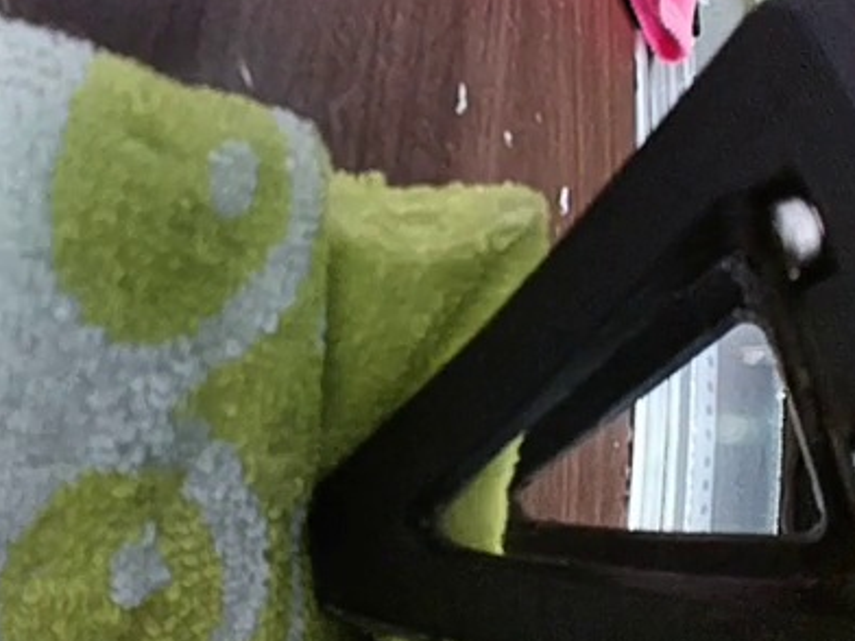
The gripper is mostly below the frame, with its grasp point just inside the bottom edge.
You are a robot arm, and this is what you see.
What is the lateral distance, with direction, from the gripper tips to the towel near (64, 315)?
Approximately 2.8 centimetres to the left.
